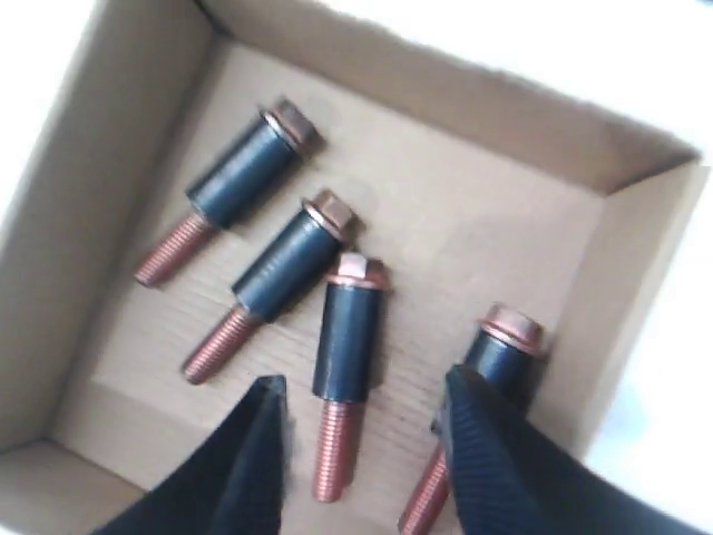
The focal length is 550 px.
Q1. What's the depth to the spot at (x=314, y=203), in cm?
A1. 15.2 cm from the camera.

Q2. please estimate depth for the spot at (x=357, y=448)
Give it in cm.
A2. Somewhere near 16.2 cm.

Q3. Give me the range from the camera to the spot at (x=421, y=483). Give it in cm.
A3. Around 15.8 cm.

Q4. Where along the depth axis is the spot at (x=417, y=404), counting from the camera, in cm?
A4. Estimated at 16.2 cm.

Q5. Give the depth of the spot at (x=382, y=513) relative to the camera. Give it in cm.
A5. Estimated at 16.3 cm.

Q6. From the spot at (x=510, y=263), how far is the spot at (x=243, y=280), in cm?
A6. Around 7.7 cm.

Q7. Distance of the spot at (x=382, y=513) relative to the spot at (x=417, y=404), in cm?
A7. I get 3.4 cm.

